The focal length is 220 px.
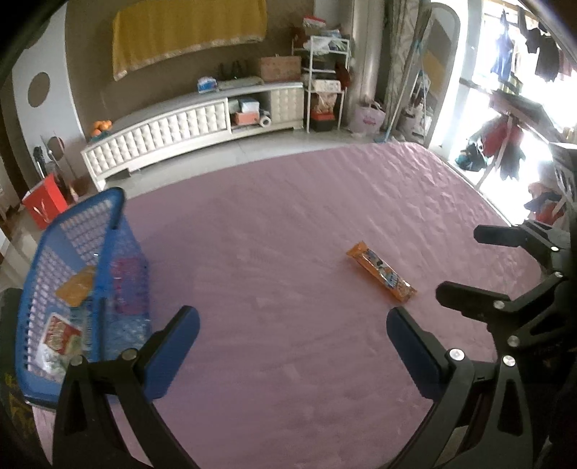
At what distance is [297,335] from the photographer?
0.24m

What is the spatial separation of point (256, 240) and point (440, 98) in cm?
189.8

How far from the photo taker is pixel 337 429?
16.4cm

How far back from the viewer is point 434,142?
1.46 m

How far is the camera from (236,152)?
4.603ft

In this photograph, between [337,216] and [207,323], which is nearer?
[207,323]

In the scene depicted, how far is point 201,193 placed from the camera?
15.87 inches

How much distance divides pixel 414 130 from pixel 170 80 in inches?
90.94

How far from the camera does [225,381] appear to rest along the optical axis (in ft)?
0.65

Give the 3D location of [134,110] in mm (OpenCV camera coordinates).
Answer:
(-1269, -1054, 1195)

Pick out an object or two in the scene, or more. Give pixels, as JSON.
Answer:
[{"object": "dark cushion", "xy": [11, 397]}, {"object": "blue plastic basket", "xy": [43, 260]}]

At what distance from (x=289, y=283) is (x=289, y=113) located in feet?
5.26

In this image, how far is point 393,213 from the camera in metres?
0.37

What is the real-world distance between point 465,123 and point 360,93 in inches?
37.28

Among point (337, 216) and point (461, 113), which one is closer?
point (337, 216)

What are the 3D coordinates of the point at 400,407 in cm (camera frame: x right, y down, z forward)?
(12.0, 18.5, 17.3)

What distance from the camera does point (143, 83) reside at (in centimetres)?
107.0

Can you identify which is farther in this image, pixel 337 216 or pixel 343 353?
pixel 337 216
